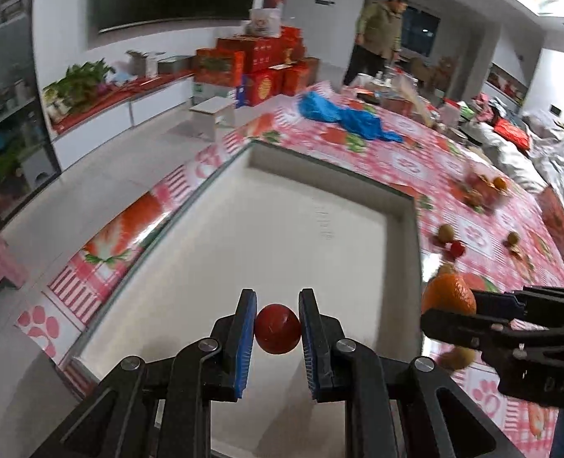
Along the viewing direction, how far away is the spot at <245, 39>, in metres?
1.590 metres or so.

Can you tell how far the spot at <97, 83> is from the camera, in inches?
39.5 inches, roughly.

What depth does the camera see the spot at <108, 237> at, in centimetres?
17.7 centimetres or so.

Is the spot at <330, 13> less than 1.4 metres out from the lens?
No.

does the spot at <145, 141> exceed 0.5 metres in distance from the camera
Yes.

